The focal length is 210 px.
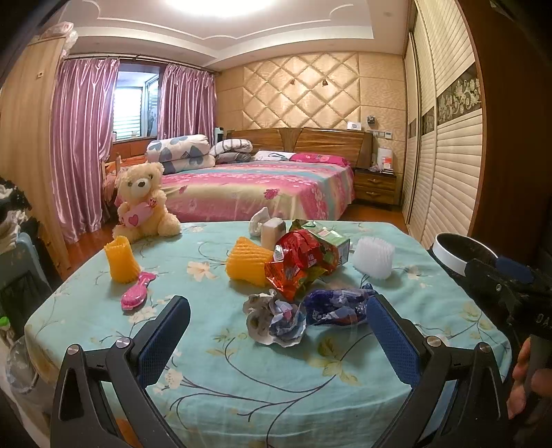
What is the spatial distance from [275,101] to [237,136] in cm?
80.1

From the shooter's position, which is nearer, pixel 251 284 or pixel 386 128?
pixel 251 284

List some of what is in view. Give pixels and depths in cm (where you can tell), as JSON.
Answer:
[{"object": "white foam net", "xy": [374, 257]}, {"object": "crushed blue wrapper", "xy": [336, 305], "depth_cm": 26.1}, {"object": "teddy bear", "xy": [143, 203], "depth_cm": 50.8}, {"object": "pink hairbrush", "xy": [136, 293], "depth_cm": 32.2}, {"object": "table", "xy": [242, 386], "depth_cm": 20.8}, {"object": "crumpled paper ball", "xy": [274, 319], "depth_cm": 26.4}]

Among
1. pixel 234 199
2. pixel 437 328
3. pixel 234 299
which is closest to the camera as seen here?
pixel 437 328

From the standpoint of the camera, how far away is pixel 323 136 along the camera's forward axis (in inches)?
98.31

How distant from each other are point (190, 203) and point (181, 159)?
82.7 centimetres

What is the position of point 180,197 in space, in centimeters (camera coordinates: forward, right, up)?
(115.4, -57.0, 23.3)

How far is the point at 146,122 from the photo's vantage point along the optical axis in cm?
258.7

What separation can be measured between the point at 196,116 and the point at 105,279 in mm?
3291

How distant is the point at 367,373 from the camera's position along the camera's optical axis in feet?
0.706

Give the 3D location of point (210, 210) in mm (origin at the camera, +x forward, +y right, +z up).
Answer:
(1087, -353, 143)

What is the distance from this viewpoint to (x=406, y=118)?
2.091m

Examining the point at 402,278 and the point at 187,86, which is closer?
the point at 402,278

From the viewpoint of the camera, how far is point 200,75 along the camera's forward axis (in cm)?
261.7

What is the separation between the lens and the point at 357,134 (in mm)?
2309

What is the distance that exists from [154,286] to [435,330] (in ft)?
1.569

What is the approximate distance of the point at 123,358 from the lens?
54mm

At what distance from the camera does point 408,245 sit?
1.715ft
